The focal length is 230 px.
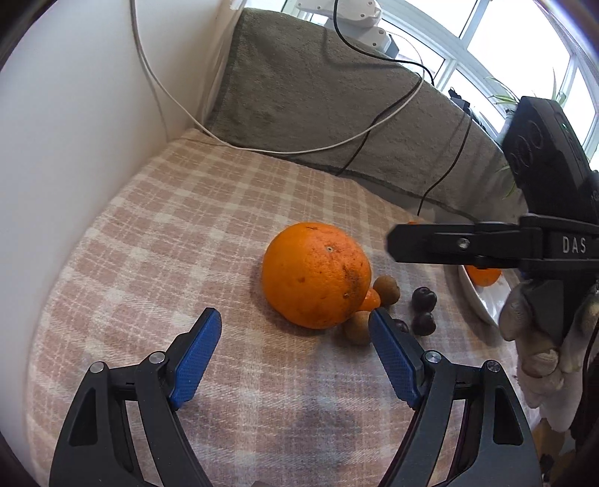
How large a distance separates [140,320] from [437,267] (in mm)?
329

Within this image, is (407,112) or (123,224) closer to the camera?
(123,224)

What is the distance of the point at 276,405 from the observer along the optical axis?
0.112m

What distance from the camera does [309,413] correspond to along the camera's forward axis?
0.372 ft

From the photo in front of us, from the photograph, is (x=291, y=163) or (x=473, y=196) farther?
(x=473, y=196)

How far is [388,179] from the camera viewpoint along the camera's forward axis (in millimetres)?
332

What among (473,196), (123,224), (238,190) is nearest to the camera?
(123,224)

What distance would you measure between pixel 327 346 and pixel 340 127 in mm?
274

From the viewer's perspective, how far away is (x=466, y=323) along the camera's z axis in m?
0.220

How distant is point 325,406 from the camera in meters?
0.119

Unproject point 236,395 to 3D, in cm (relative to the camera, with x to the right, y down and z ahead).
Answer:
(-3.3, 8.3, 10.8)

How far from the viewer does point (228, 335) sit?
0.131 m

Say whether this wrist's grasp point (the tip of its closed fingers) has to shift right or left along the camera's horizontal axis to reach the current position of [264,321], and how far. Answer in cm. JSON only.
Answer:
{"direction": "left", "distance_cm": 2.0}

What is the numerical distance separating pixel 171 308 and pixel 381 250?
214 mm

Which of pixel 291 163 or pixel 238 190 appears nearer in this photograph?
pixel 238 190

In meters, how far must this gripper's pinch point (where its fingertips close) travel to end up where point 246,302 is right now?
0.039

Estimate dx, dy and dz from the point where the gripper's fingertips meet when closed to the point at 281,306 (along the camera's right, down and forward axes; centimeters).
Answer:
(-0.8, 0.0, 0.5)

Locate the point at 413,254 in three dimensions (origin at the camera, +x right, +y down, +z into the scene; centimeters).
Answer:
(5.6, 0.3, 9.9)

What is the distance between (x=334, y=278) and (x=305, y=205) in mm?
136

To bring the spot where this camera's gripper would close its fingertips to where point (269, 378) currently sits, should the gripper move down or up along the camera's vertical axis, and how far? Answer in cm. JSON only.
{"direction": "down", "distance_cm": 4.3}

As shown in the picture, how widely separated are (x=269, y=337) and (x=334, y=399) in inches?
2.35

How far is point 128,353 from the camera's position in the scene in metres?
0.097

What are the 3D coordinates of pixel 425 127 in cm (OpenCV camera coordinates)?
(18.9, -17.7, 26.2)

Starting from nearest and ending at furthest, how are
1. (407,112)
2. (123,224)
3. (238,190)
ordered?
1. (123,224)
2. (238,190)
3. (407,112)

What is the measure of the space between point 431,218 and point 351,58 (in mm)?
317

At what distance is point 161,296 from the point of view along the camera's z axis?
5.12 inches

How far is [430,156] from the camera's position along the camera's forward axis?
294mm
